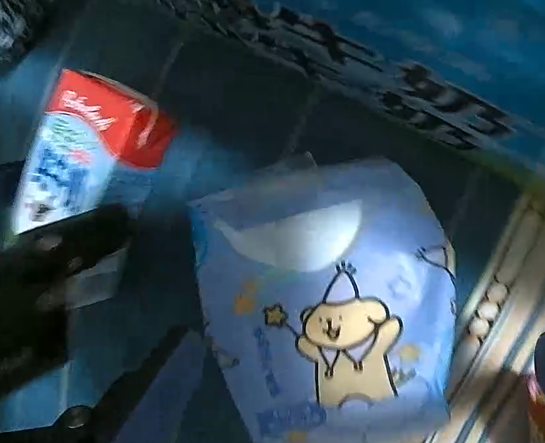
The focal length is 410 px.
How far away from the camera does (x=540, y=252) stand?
0.131 meters

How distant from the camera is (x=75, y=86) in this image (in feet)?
0.476

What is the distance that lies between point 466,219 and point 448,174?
0.018 meters

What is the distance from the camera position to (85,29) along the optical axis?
0.558 ft

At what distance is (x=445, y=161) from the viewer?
0.139m

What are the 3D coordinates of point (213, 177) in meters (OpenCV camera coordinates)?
(-0.023, -0.017, 0.158)

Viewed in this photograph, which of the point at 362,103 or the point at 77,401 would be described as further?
the point at 77,401

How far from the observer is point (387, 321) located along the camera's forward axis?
120mm

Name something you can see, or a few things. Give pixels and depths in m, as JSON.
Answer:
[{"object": "blue tissue pack", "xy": [330, 314], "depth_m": 0.125}, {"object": "milk carton", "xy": [73, 161], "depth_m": 0.144}]

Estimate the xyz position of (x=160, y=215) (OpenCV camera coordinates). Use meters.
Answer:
(-0.046, -0.002, 0.164)

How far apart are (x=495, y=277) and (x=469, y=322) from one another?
0.020 metres

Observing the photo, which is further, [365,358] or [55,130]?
[55,130]

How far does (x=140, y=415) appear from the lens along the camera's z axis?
0.084 metres

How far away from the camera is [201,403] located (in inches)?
6.48

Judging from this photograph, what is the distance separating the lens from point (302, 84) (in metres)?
0.149

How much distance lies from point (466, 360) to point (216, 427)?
0.363 feet

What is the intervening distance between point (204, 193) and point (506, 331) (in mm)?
130
